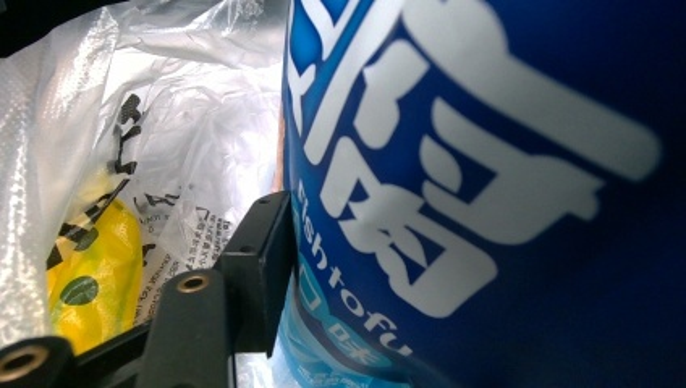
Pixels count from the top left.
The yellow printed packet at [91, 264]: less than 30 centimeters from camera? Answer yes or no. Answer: yes
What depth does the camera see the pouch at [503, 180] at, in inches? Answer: It's about 1.7 inches away.
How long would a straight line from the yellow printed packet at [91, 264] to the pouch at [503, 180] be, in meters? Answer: I'd say 0.173 meters.
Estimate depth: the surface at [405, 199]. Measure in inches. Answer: Looks like 2.1 inches.
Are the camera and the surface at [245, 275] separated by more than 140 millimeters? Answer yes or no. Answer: no
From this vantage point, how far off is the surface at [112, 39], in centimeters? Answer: Depth: 13.3 centimeters.
